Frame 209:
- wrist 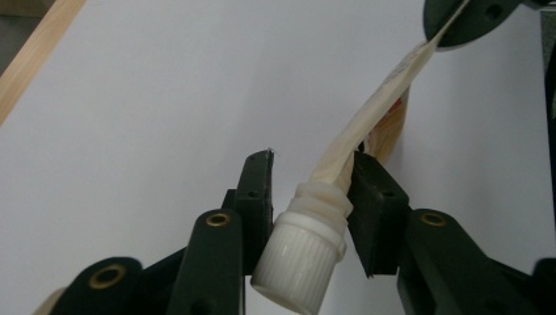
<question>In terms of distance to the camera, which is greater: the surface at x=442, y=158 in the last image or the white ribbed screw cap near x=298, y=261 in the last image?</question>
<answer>surface at x=442, y=158 in the last image</answer>
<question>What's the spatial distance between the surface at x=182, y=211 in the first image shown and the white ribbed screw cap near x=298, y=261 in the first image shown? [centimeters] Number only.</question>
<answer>18.5</answer>
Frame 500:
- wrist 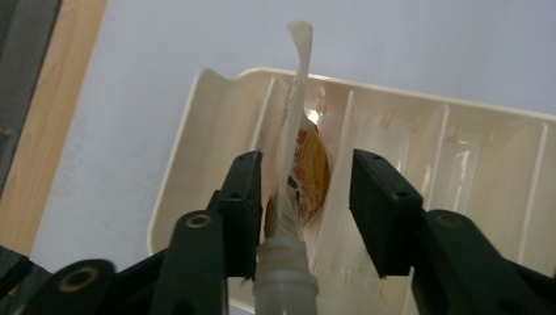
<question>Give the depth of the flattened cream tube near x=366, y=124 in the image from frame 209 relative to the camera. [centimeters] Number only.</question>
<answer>9.6</answer>
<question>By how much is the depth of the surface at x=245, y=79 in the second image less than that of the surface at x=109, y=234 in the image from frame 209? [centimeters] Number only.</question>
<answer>3.4</answer>
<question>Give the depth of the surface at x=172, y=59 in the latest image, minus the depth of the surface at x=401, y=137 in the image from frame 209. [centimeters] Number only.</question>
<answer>6.0</answer>
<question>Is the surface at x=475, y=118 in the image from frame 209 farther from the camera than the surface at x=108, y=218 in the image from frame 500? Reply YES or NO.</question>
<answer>NO</answer>
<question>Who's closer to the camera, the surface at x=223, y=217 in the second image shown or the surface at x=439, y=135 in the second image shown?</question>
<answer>surface at x=223, y=217 in the second image shown</answer>
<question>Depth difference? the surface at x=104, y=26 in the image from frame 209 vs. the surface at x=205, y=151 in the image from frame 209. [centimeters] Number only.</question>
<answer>10.4</answer>
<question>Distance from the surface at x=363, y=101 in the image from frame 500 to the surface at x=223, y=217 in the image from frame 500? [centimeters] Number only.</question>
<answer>16.0</answer>
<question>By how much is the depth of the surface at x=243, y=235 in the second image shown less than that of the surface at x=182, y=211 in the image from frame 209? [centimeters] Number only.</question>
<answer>16.2</answer>
